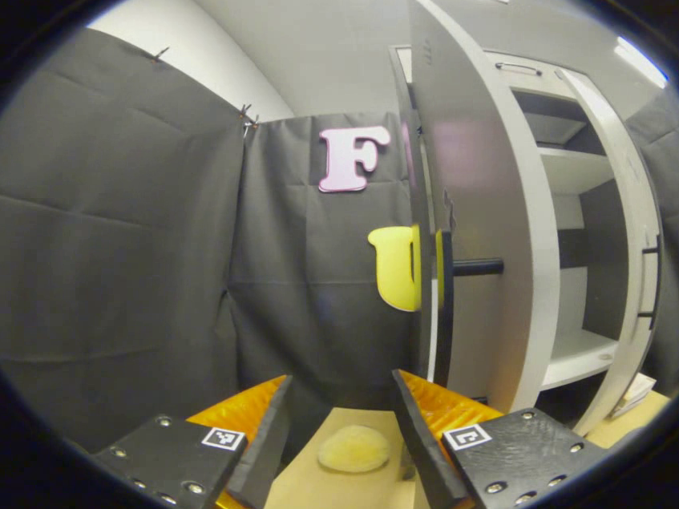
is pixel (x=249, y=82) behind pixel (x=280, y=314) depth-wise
yep
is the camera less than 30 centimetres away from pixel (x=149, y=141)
nope
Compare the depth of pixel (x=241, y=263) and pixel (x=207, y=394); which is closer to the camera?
pixel (x=207, y=394)
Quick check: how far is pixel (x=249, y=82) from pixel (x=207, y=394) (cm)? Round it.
260 centimetres
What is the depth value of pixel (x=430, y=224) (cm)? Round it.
35 centimetres
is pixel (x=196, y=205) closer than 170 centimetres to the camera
yep
